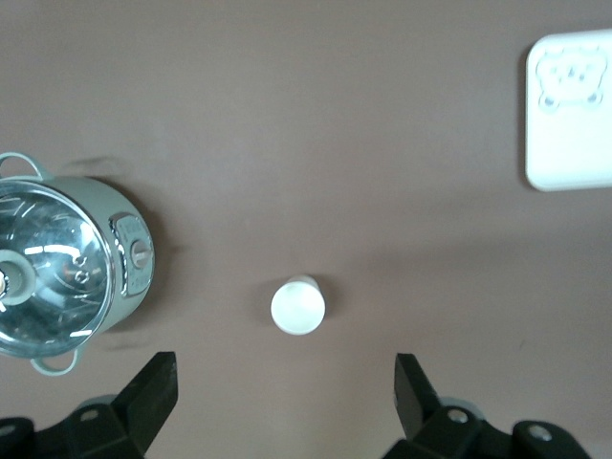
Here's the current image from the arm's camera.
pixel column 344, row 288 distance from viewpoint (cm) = 60.9
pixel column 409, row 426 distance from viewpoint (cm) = 12.5
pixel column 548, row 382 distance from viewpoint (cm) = 61.7
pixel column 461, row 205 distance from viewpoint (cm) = 58.3
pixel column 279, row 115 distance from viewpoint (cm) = 57.4
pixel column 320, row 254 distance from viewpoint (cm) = 60.2
